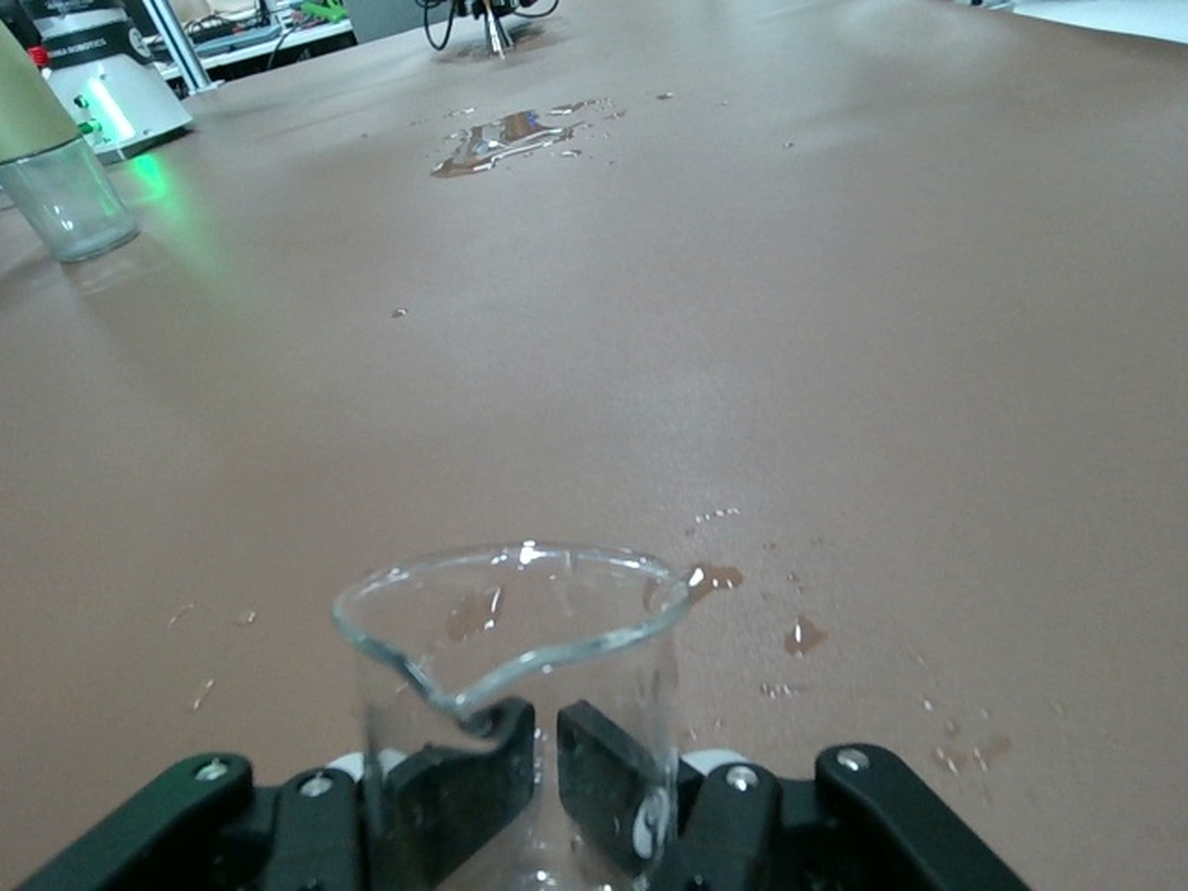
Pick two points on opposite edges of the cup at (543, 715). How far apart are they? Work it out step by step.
Actual size ≈ 7.1 cm
Opposite edges: (364, 715), (672, 715)
Apparent size = 672 − 364 = 308 px
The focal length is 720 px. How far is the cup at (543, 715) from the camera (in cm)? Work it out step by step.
Depth = focal length × actual size / apparent size = 720 × 7.1 / 308 = 16.6 cm
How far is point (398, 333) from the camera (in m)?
0.354
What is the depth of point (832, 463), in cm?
21.5
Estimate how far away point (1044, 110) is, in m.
0.395
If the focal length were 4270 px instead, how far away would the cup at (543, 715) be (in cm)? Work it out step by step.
Depth = focal length × actual size / apparent size = 4270 × 7.1 / 308 = 98.4 cm
